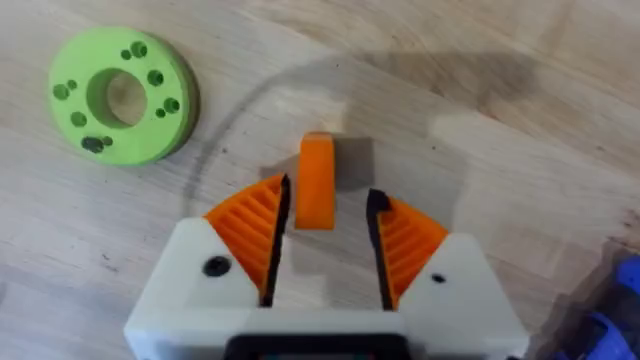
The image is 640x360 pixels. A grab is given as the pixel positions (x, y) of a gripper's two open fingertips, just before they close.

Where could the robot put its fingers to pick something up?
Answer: [[121, 12], [129, 94]]

